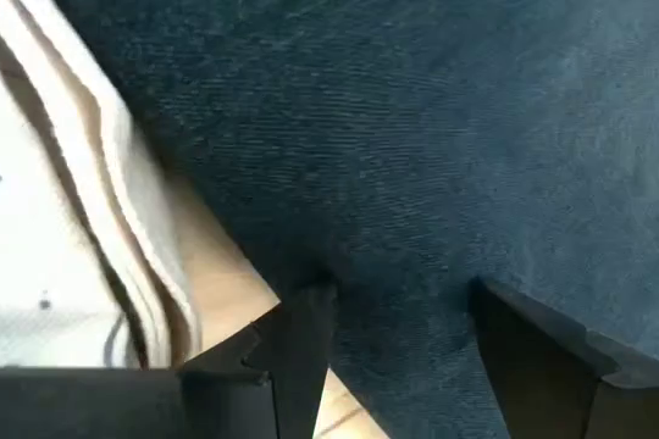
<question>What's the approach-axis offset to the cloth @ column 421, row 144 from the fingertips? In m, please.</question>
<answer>0.018 m</answer>
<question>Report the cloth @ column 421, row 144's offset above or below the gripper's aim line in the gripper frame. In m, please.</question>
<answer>up by 0.038 m</answer>
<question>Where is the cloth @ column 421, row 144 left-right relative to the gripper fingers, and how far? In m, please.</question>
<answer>right by 0.009 m</answer>
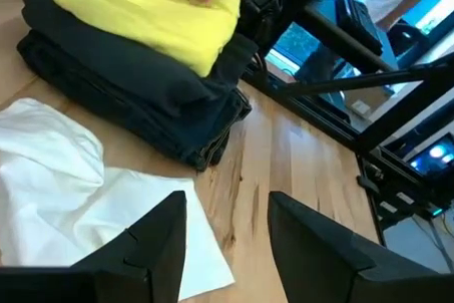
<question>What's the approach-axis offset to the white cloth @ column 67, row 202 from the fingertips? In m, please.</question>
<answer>0.139 m</answer>
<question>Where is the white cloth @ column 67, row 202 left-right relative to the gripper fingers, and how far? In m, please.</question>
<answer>left by 0.113 m</answer>
